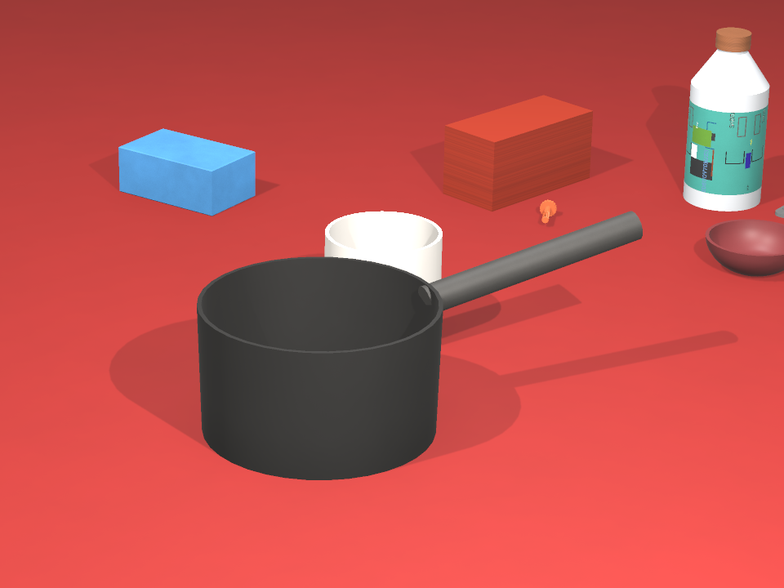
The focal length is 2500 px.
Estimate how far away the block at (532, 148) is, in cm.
229.0
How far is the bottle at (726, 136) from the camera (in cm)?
216.0
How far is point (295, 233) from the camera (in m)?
2.101
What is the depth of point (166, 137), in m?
2.194
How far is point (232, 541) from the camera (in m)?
1.602
